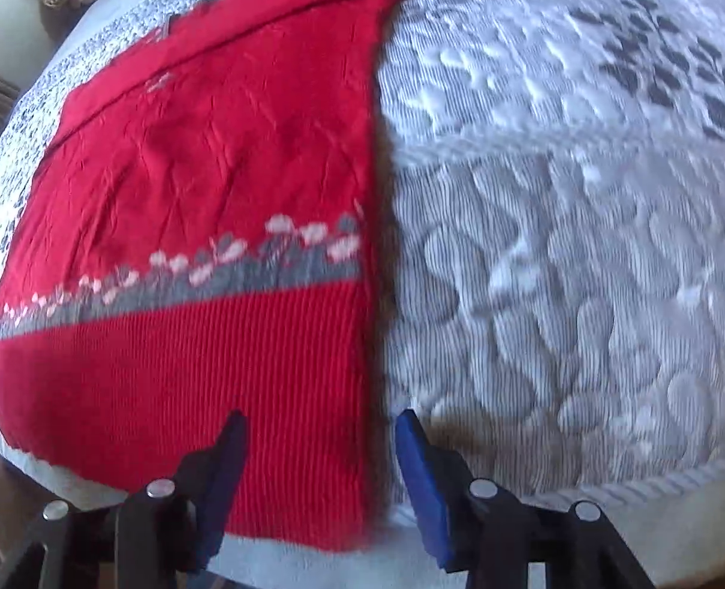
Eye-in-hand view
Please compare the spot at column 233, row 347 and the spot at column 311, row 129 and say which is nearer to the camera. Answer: the spot at column 233, row 347
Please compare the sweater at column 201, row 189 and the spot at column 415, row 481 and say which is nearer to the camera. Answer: the spot at column 415, row 481
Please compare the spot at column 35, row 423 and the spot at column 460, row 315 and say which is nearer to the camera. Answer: the spot at column 460, row 315
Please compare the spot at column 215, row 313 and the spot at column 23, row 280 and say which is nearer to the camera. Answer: the spot at column 215, row 313
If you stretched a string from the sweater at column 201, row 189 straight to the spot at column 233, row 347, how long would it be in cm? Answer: 10.1cm
